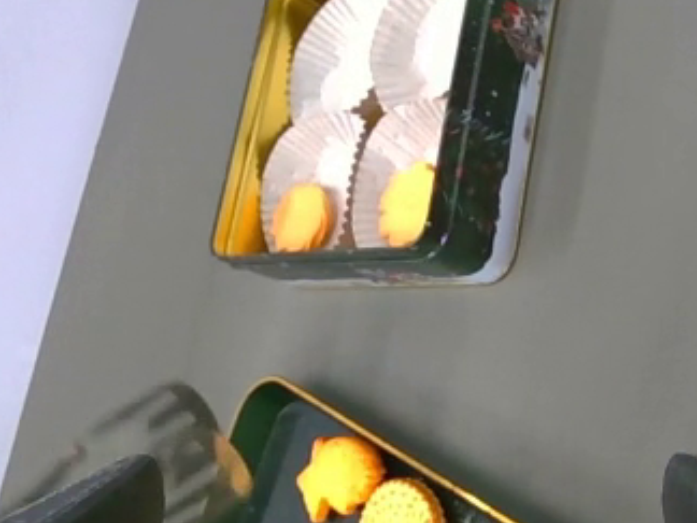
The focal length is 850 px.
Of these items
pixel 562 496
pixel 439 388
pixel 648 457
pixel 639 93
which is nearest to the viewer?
pixel 648 457

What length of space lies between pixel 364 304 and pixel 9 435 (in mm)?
525

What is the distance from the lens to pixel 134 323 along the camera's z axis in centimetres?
64.5

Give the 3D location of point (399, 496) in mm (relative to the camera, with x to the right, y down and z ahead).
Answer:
(22, 104, 365)

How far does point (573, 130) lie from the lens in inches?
14.62

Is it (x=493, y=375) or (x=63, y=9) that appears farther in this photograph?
(x=63, y=9)

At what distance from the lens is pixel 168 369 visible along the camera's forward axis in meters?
0.59

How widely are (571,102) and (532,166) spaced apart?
33 millimetres

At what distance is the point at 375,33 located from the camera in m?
0.44

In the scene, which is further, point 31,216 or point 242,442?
point 31,216

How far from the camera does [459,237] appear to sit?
35.6 cm

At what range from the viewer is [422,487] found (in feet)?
1.19

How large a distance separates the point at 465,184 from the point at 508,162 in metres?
0.03

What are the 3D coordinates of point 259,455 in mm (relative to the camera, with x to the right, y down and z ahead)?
(-49, 109, 470)

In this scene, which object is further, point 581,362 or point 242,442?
point 242,442

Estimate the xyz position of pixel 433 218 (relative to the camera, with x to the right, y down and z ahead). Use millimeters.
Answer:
(36, -17, 350)

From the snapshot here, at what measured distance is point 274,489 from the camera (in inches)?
17.94

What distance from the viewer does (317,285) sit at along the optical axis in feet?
1.57

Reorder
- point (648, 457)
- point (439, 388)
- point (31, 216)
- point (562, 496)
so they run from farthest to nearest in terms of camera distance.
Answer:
point (31, 216) → point (439, 388) → point (562, 496) → point (648, 457)

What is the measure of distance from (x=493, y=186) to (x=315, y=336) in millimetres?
151

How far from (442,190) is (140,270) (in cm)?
37.1

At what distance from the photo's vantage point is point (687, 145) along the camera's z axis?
324mm

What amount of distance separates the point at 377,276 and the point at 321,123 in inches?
4.10
